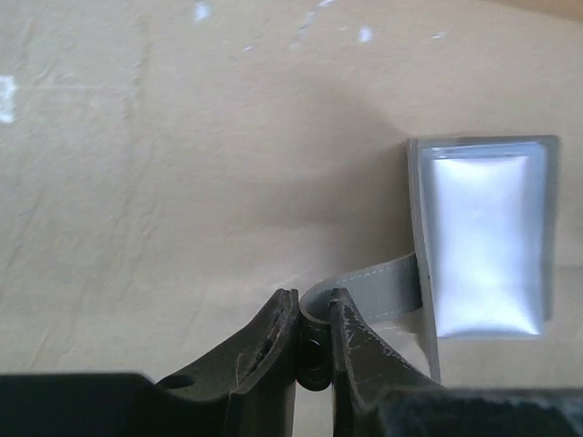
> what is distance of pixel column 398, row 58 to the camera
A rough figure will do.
It's about 0.20 metres away.
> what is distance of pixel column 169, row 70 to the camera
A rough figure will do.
It's about 0.19 metres away.
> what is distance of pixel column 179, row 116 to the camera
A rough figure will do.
It's about 0.19 metres away.
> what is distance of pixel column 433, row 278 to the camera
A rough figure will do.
It's about 0.21 metres away.
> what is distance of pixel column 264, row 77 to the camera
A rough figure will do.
It's about 0.19 metres away.
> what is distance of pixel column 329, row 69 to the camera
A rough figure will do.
It's about 0.20 metres away.
